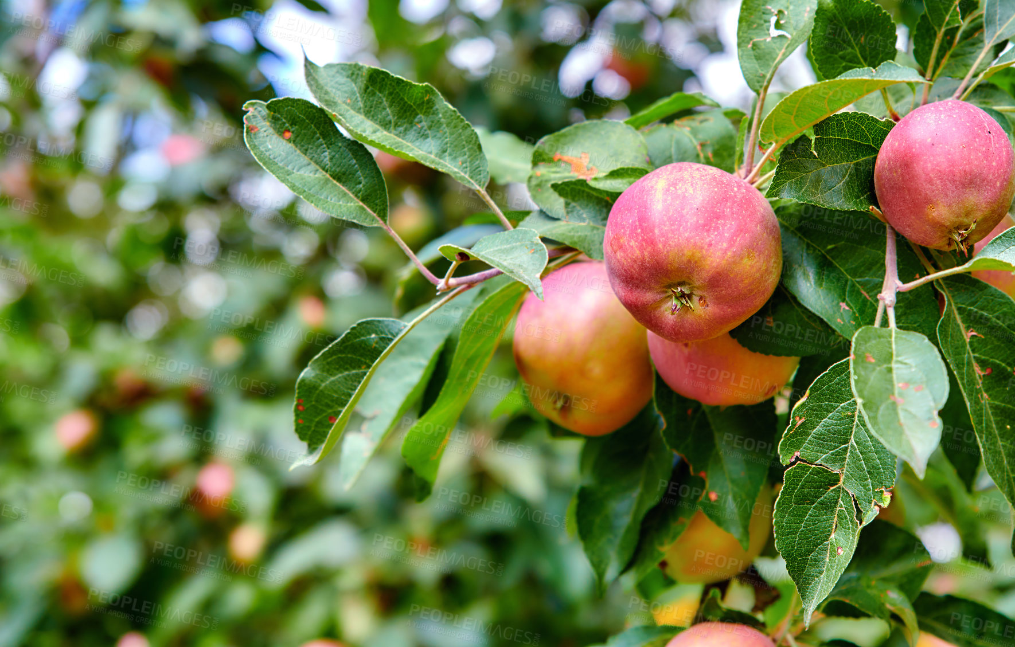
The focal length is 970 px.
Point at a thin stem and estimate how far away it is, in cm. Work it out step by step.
Position in the image: (498, 272)
Opposite edges: (437, 287), (581, 253)
Size in pixels = √((581 − 437)² + (287 − 253)²) = 148 px
Physical size ≈ 6.1 cm
Depth = focal length × physical size / size in pixels = 970 × 6.1 / 148 = 40.0 cm
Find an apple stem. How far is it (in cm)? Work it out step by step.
Position in the image: (889, 280)
Opposite edges: (888, 326), (890, 225)
Size in pixels = √((890 − 888)² + (326 − 225)²) = 101 px
Physical size ≈ 3.5 cm
Depth = focal length × physical size / size in pixels = 970 × 3.5 / 101 = 33.6 cm
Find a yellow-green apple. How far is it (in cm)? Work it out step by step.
Position in the image: (693, 251)
Opposite edges: (617, 199), (765, 300)
Size in pixels = √((765 − 617)² + (300 − 199)²) = 179 px
Physical size ≈ 6.4 cm
Depth = focal length × physical size / size in pixels = 970 × 6.4 / 179 = 34.7 cm
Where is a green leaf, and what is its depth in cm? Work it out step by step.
Position in the image: (461, 380)
Opposite edges: (414, 471), (511, 281)
Size in pixels = √((511 − 414)² + (471 − 281)²) = 213 px
Physical size ≈ 9.7 cm
Depth = focal length × physical size / size in pixels = 970 × 9.7 / 213 = 44.2 cm
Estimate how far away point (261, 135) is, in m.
0.390
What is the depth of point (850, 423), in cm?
32.9
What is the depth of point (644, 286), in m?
0.357
